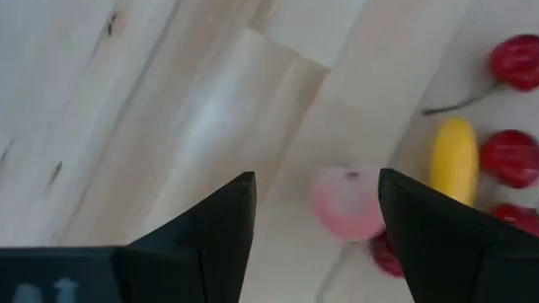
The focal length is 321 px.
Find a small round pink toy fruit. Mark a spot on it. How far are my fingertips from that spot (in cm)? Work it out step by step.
Where the fingertips would meet: pixel (316, 184), depth ~ 11.0 cm
Small round pink toy fruit: pixel (348, 202), depth ~ 12.1 cm
Ahead = object depth - fingertip depth = 12.1 - 11.0 = 1.1 cm
Right of the fingertips ~ 1.3 cm
Down from the fingertips ~ 0.9 cm
Total distance = sqrt(ahead**2 + right**2 + down**2) = sqrt(1.1**2 + 1.3**2 + 0.9**2) = 1.9 cm
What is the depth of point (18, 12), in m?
0.151
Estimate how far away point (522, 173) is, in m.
0.130
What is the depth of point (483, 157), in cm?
13.6
